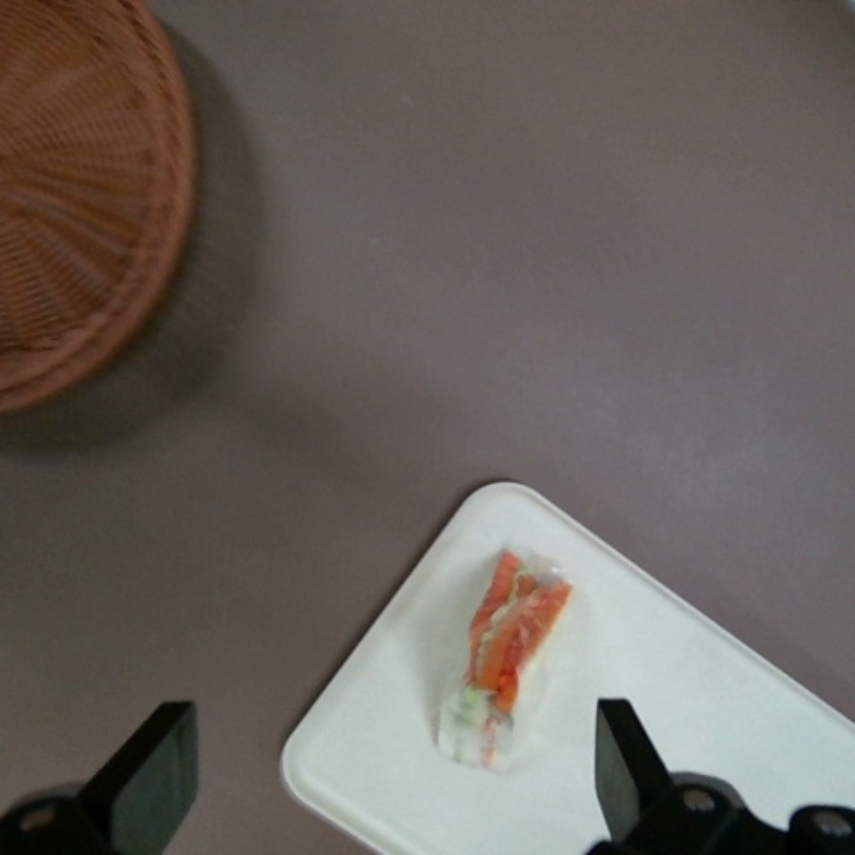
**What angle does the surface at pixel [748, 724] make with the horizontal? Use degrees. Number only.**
0

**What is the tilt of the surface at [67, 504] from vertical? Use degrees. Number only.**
90

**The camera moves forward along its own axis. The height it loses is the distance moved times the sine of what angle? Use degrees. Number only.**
84

